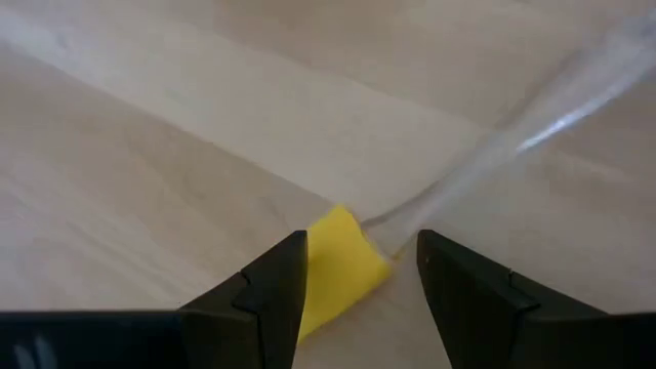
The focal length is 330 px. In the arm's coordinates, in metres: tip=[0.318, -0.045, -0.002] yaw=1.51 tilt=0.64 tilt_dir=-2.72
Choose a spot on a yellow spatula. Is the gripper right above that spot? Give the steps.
Yellow spatula: pixel (343, 269)
Where the gripper would land: (364, 242)
Error right in the picture: about -0.007 m
Error up in the picture: about -0.008 m
Picture right, in the arm's axes = (cos(yaw), sin(yaw)) = (cos(1.51), sin(1.51)) = (0.061, 0.998)
Picture up, in the arm's axes = (-sin(yaw), cos(yaw)) = (-0.998, 0.061)
Move = error right * picture right + error up * picture up = -0.007 * (0.061, 0.998) + (-0.008) * (-0.998, 0.061) = (0.008, -0.007) m
Target = tip + move = (0.318, -0.045) + (0.008, -0.007) = (0.326, -0.052) m
Length of the move = sqrt(0.008^2 + (-0.007)^2) = 0.011 m
Lined up (within 0.02 m)? 0.011 < 0.02, so yes
